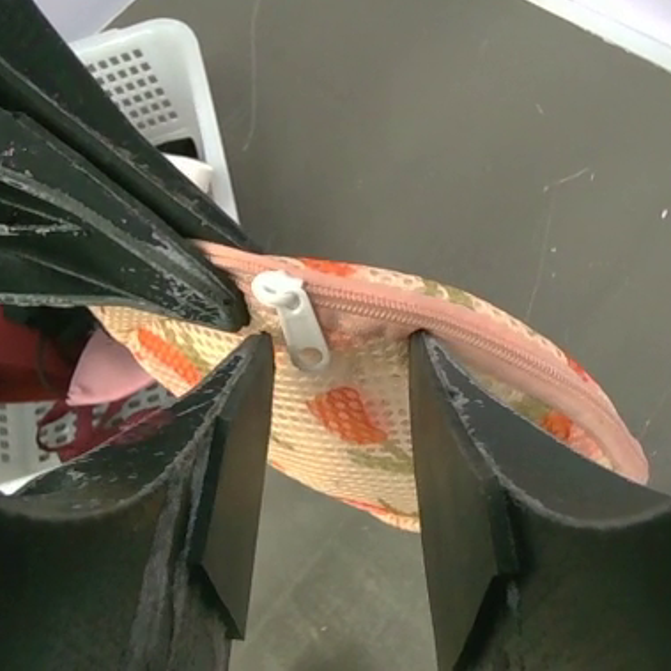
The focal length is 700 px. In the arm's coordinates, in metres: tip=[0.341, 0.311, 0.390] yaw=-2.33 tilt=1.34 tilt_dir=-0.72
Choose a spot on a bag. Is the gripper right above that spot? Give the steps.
Bag: pixel (340, 321)
Where the gripper would land: (340, 346)
Gap right in the picture ~ 0.002 m
Gap up in the picture ~ 0.002 m
Picture right, in the arm's axes = (cos(yaw), sin(yaw)) = (cos(-2.33), sin(-2.33)) = (-0.688, -0.725)
Picture up, in the arm's axes = (-sin(yaw), cos(yaw)) = (0.725, -0.688)
Move = gap right * picture right + gap up * picture up = 0.002 * (-0.688, -0.725) + 0.002 * (0.725, -0.688) = (0.000, -0.003) m
Target = tip + move = (0.341, 0.311) + (0.000, -0.003) = (0.341, 0.308) m
Distance to move = sqrt(0.000**2 + (-0.003)**2) = 0.003 m
Lined up (within 0.02 m)? 0.003 < 0.02, so yes
